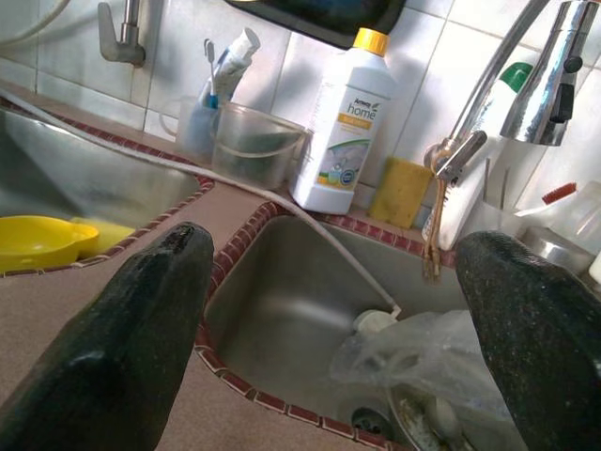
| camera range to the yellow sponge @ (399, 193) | 20.9in |
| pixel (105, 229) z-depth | 21.2in |
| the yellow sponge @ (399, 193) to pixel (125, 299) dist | 19.7in |
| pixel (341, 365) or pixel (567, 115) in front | Pixel (567, 115) |
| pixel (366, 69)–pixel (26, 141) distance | 19.3in |
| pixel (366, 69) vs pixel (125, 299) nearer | Pixel (125, 299) |
